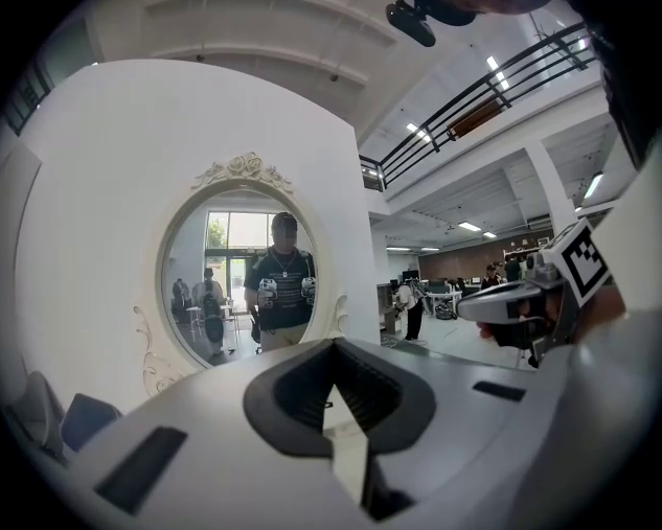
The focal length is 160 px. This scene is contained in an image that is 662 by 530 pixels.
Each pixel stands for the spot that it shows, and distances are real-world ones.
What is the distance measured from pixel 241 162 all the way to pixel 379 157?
4.788 metres

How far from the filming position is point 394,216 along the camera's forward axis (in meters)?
2.986

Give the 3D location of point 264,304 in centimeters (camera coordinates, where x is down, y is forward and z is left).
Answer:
(11.6, 43.2, 19.5)

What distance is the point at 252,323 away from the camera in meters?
0.414

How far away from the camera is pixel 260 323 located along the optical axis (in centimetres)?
42.2

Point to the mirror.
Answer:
(241, 274)

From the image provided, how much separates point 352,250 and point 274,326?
0.363 metres

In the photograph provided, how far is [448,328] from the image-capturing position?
3280mm

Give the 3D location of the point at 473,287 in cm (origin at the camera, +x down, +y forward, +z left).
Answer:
(82.6, 443.8, -502.2)

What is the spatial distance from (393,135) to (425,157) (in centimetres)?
283.7

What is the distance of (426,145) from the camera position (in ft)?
6.815

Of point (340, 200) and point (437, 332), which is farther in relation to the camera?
point (437, 332)

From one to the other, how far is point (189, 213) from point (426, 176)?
9.406 ft

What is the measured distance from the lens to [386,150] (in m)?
3.877

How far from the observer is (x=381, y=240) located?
4174 mm

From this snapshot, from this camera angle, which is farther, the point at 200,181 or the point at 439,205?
the point at 439,205

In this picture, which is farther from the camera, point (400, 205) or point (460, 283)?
point (460, 283)

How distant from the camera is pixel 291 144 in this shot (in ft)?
1.615
